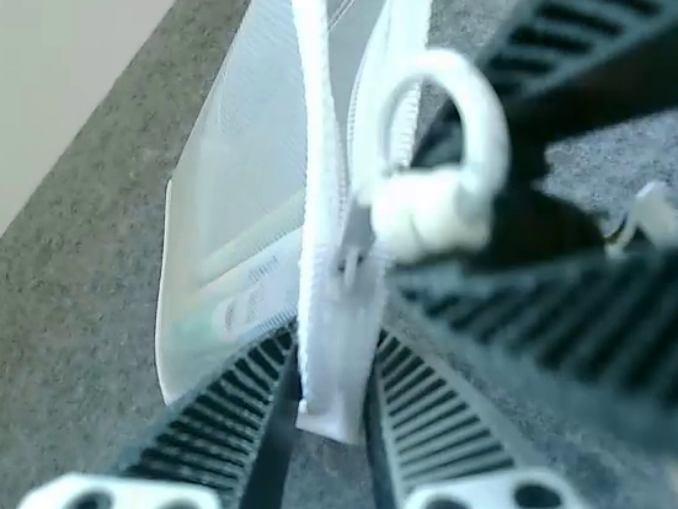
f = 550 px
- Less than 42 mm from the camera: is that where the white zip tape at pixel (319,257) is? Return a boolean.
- false
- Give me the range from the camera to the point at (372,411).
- 104 mm
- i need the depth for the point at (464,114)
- 78 mm
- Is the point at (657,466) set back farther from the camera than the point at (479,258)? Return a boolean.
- true
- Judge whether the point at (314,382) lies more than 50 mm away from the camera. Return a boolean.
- true
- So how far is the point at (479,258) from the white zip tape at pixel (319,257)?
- 34 mm
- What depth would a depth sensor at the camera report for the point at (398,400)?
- 100 mm
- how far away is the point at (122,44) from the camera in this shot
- 426 mm
